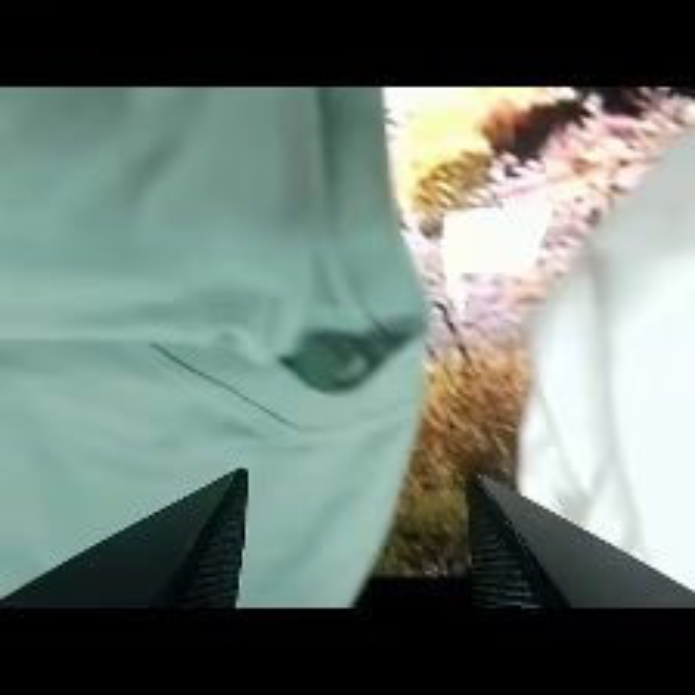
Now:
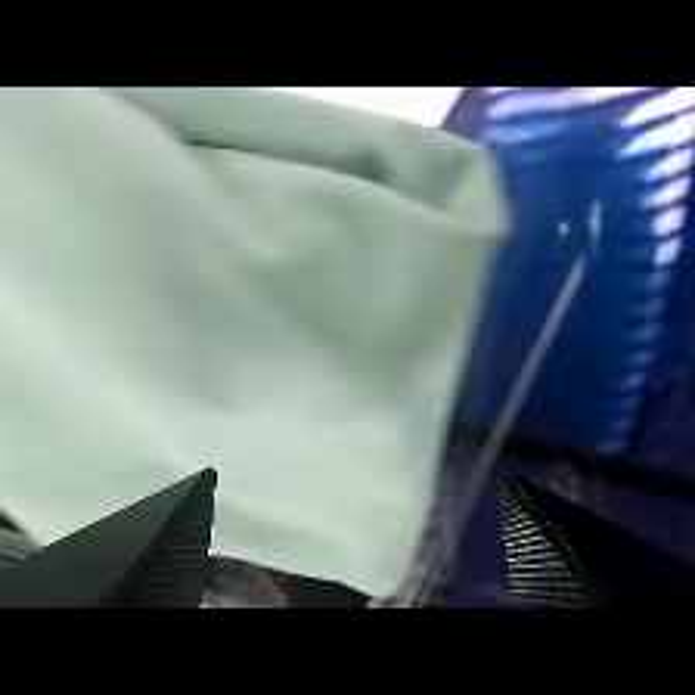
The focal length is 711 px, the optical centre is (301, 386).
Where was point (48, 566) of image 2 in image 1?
on the gripper
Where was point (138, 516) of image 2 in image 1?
on the gripper
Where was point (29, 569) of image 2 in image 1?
on the gripper
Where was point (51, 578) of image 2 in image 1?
on the gripper
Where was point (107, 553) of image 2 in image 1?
on the gripper
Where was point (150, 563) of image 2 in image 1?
on the gripper
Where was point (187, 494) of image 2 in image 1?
on the gripper
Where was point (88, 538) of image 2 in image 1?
on the gripper
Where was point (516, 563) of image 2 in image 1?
on the gripper
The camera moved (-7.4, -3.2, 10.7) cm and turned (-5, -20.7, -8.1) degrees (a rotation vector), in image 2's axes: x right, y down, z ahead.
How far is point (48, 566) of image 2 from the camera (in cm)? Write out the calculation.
In image 1: it moves with the camera, so can't triangulate
Depth ≈ 11.1 cm
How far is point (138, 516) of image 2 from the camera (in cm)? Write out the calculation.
In image 1: it moves with the camera, so can't triangulate
Depth ≈ 13.4 cm
